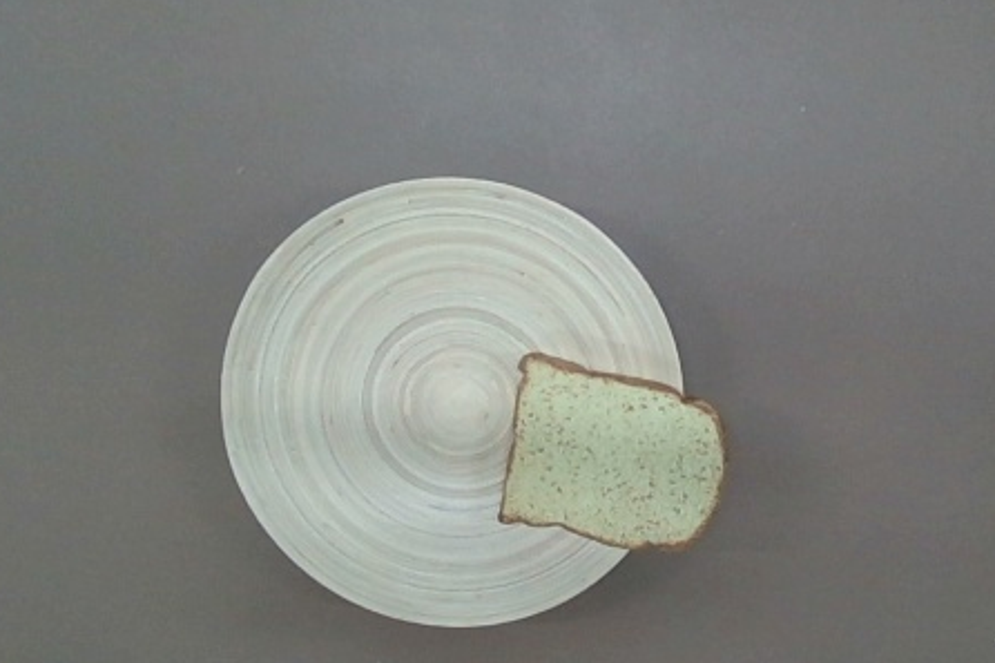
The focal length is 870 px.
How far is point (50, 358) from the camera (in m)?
0.586
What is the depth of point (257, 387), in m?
0.562
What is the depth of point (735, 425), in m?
0.606
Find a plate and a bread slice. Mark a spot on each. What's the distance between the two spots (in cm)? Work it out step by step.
Plate: pixel (382, 333), depth ≈ 57.5 cm
Bread slice: pixel (614, 458), depth ≈ 55.7 cm
Offset across the image ≈ 17.4 cm
Depth offset = 57.5 − 55.7 = 1.8 cm
Total distance = √(offset across the image² + depth offset²) = √(17.4² + 1.8²) = 17.5 cm
